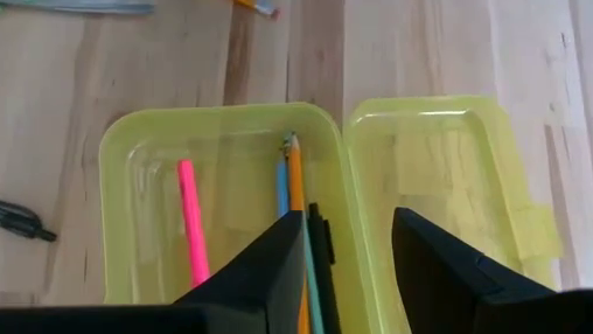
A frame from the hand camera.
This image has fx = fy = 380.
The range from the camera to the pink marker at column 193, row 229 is 23 cm.
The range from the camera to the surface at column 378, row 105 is 28 cm.
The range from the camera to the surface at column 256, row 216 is 25 cm.
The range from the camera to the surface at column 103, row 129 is 25 cm.
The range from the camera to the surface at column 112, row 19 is 27 cm.
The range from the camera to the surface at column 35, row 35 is 25 cm.
